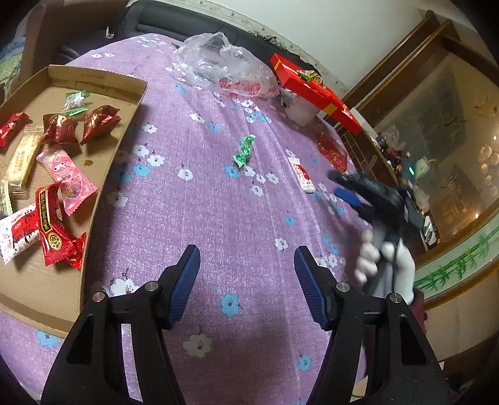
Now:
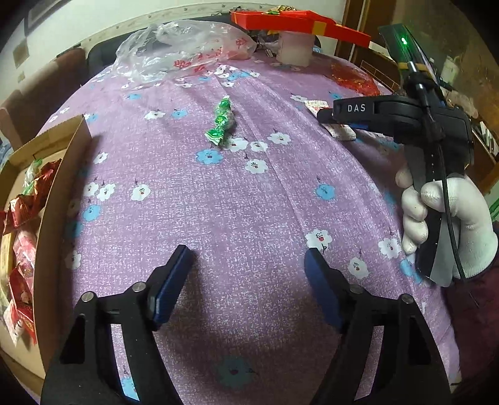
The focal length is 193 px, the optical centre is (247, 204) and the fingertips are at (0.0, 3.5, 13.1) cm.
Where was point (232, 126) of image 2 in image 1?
[249, 158]
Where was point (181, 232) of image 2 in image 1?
[211, 212]
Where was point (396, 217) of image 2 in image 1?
[325, 248]
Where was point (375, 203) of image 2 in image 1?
[316, 237]
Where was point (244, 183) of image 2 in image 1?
[249, 198]
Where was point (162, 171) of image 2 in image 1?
[201, 167]
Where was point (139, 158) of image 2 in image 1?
[184, 147]
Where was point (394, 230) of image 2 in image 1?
[323, 254]
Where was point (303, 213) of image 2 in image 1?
[276, 227]
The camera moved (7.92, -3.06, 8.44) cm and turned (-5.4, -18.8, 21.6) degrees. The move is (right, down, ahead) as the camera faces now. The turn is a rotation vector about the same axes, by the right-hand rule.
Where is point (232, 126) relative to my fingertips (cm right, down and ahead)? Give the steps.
Same point in image 1: (249, 158)
Lens distortion: small
Corrected for the turn = (249, 158) rotated by (5.4, 18.8, -21.6) degrees = (292, 126)
Shift in x = 292 - 232 = 60 px
Pixels from centre = 292 - 247 = 45 px
Depth = (focal length * move right - pixels from centre * move ahead) / shift = (193 * 7.92 - 45 * 8.44) / 60 = (1528.56 - 379.8) / 60 = 1148.76 / 60 = 19.1 cm
Right of the camera ~ -1.5 cm
Down from the camera ~ -8.2 cm
Offset = (right, down, depth) - fingertips = (-1.5, -8.2, 19.1) - (0.0, 3.5, 13.1) = (-1.5, -11.7, 6.0) cm
Between the fingers? no
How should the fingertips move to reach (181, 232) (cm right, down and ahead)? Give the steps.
Same point in image 1: (211, 212)
Lens distortion: small
Corrected for the turn = (211, 212) rotated by (5.4, 18.8, -21.6) degrees = (276, 195)
Shift in x = 276 - 181 = 95 px
Pixels from centre = 276 - 247 = 29 px
Depth = (focal length * move right - pixels from centre * move ahead) / shift = (193 * 7.92 - 29 * 8.44) / 95 = (1528.56 - 244.76) / 95 = 1283.8 / 95 = 13.5 cm
Right of the camera ~ -4.8 cm
Down from the camera ~ 2.1 cm
Offset = (right, down, depth) - fingertips = (-4.8, 2.1, 13.5) - (0.0, 3.5, 13.1) = (-4.8, -1.4, 0.4) cm
Between the fingers? maybe
